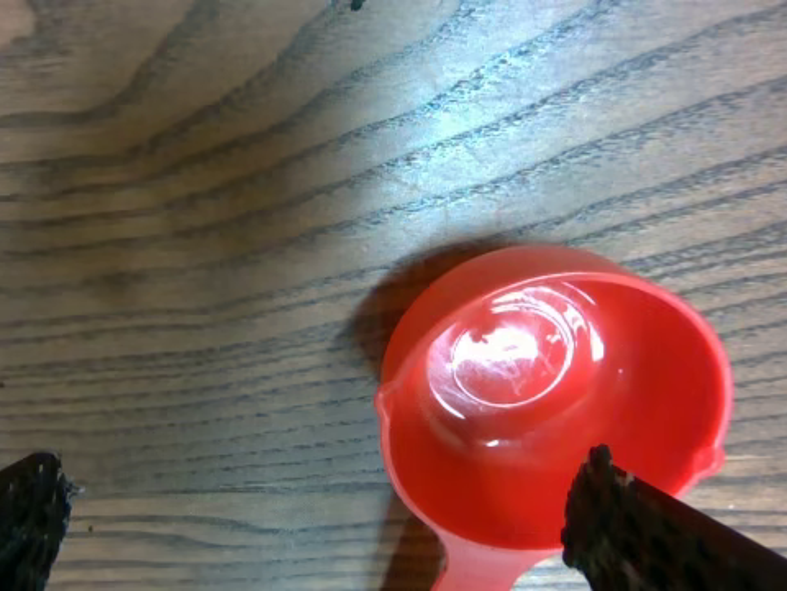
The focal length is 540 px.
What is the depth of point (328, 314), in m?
0.128
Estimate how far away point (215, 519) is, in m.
0.145
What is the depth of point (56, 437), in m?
0.139
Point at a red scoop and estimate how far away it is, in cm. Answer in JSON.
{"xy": [551, 360], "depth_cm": 12.7}
